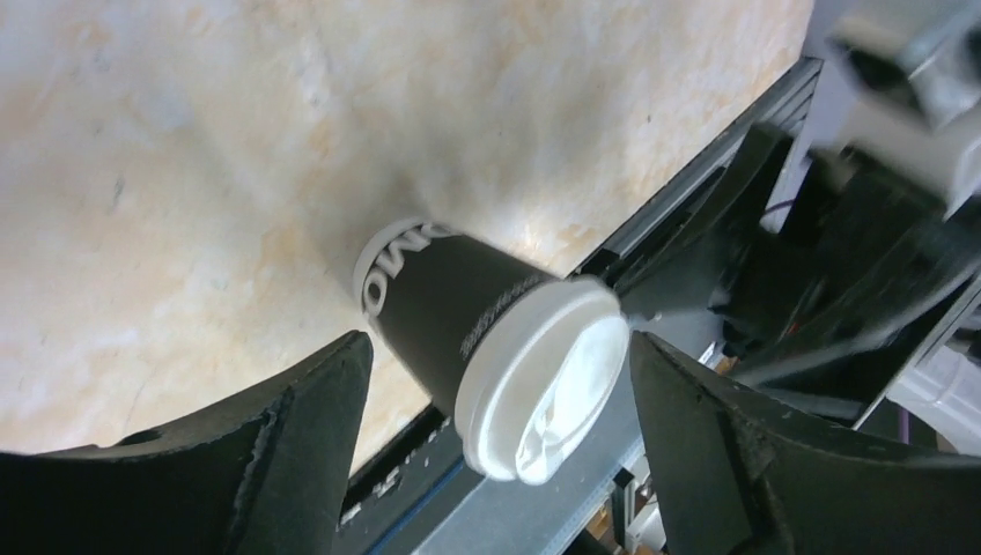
Looking at the image, is the lid @ (x=550, y=355) situated on the gripper's left or right?
For the lid @ (x=550, y=355), it's right.

What forward distance along the tool axis separates the fingertips from the lid @ (x=550, y=355)?
Looks like 12 mm.

